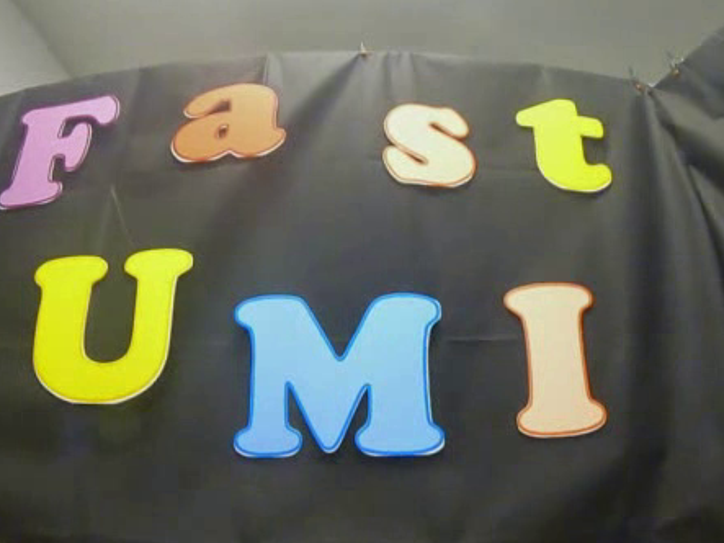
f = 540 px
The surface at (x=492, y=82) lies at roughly 44.8 inches from the camera.
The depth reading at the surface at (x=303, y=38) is 100.8 inches.
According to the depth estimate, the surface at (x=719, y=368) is 31.3 inches from the camera.
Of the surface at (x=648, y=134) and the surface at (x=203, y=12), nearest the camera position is the surface at (x=648, y=134).
